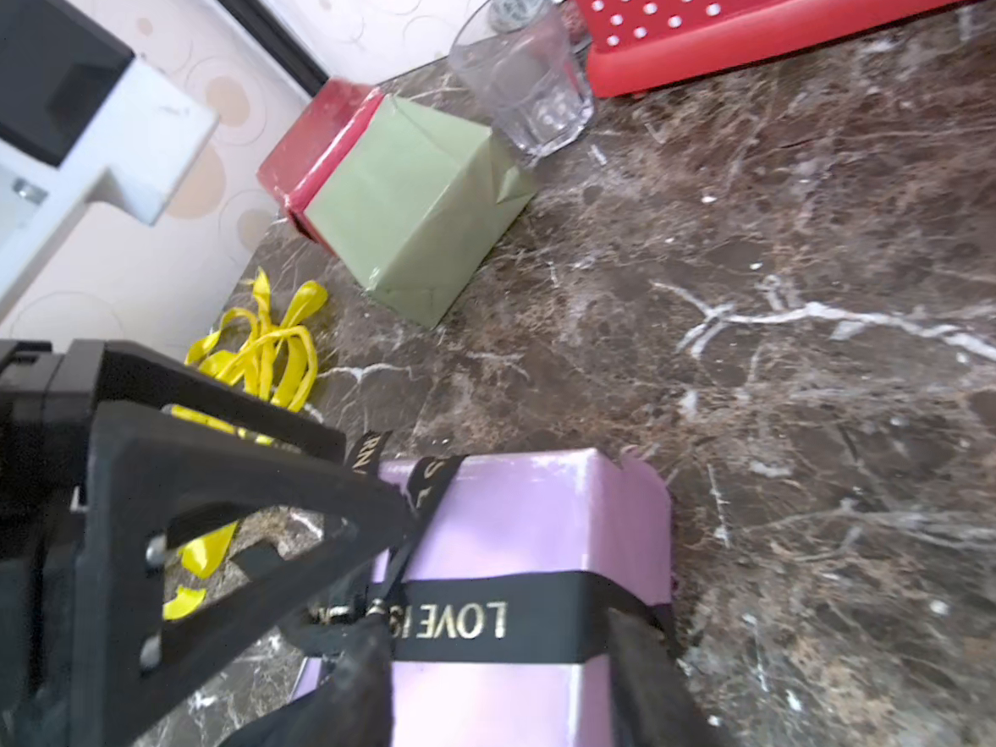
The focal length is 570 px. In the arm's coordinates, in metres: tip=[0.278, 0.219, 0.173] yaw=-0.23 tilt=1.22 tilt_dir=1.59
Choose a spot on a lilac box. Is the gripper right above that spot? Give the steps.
Lilac box: pixel (500, 741)
Going straight down, the gripper lands at: (766, 743)
Gap right in the picture ≈ -0.060 m
Gap up in the picture ≈ -0.003 m
Picture right, in the arm's axes = (cos(yaw), sin(yaw)) = (cos(-0.23), sin(-0.23)) = (0.974, -0.228)
Picture up, in the arm's axes = (-sin(yaw), cos(yaw)) = (0.228, 0.974)
Move = gap right × picture right + gap up × picture up = -0.060 × (0.974, -0.228) + (-0.003) × (0.228, 0.974) = (-0.059, 0.011) m
Target = tip + move = (0.278, 0.219) + (-0.059, 0.011) = (0.219, 0.230) m
Length of the move = √((-0.059)² + 0.011²) = 0.060 m
Lined up (within 0.02 m)? 0.060 ≥ 0.02, so no
